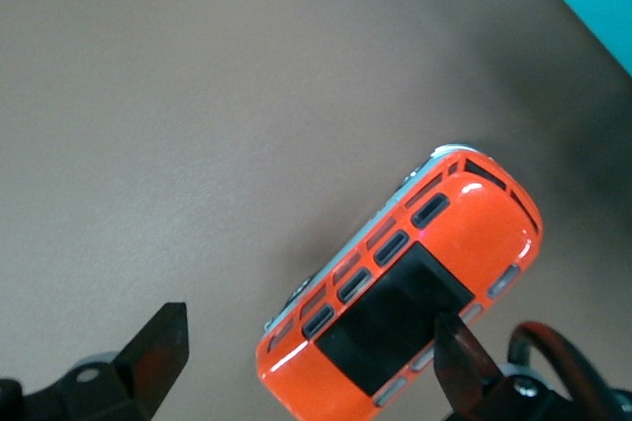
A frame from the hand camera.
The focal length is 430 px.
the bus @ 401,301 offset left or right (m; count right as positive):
0.032
